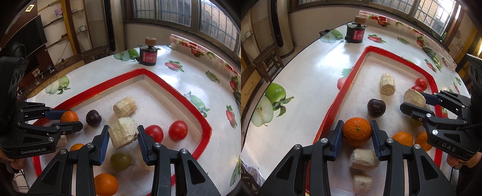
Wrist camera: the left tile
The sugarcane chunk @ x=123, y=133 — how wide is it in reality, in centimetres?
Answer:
3.5 cm
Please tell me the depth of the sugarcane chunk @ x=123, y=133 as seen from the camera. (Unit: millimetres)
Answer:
97 mm
